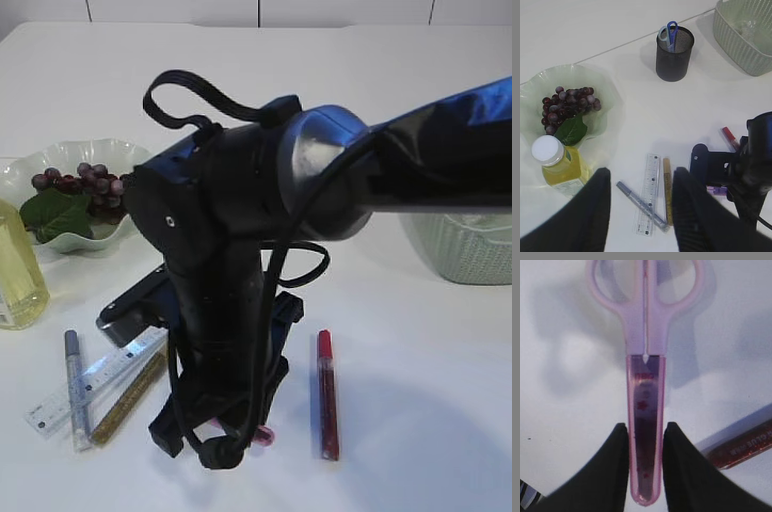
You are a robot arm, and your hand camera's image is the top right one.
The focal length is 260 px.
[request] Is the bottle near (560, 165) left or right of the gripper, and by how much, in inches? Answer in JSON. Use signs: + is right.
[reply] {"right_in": -4.5}
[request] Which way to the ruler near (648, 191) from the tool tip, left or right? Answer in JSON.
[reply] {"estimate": "right"}
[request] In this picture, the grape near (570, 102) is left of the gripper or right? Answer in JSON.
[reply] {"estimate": "left"}
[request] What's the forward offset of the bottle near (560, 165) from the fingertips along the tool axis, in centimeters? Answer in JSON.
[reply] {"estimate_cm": 22.7}
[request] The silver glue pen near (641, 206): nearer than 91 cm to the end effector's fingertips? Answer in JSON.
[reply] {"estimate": true}
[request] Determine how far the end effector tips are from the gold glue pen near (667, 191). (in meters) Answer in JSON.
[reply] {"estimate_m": 0.415}
